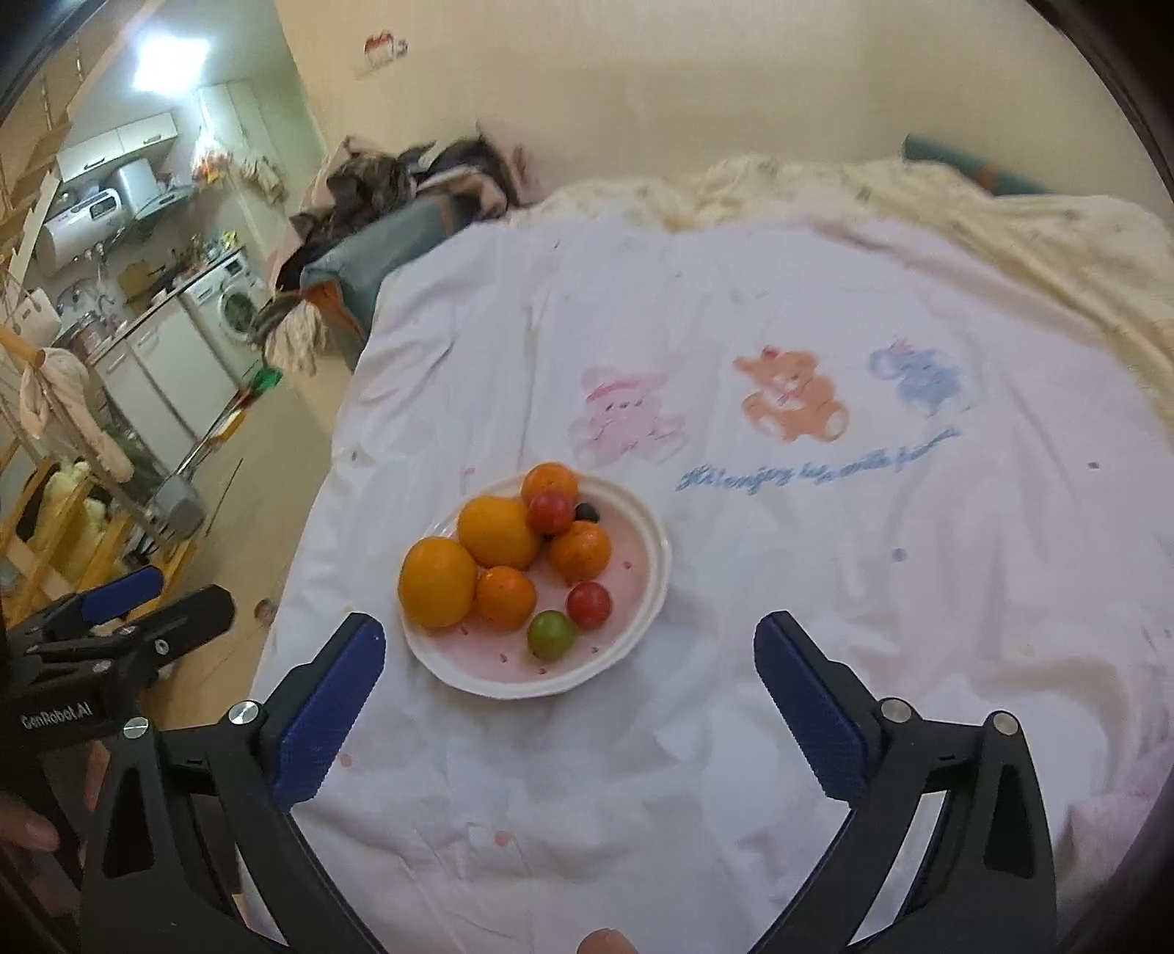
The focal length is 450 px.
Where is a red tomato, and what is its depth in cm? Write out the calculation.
Location: (589, 604)
Opposite edges: (572, 588), (605, 622)
Size in pixels = sqrt((605 - 572)^2 + (622 - 588)^2) = 47 px
Actual size ≈ 3.2 cm
Depth = focal length * actual size / size in pixels = 450 * 3.2 / 47 = 30.6 cm
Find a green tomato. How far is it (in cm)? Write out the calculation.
Location: (551, 635)
Opposite edges: (529, 626), (572, 647)
Size in pixels = sqrt((572 - 529)^2 + (647 - 626)^2) = 48 px
Actual size ≈ 3.1 cm
Depth = focal length * actual size / size in pixels = 450 * 3.1 / 48 = 29.1 cm
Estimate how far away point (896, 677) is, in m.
0.205
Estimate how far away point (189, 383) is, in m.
1.804
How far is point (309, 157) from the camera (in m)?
2.325
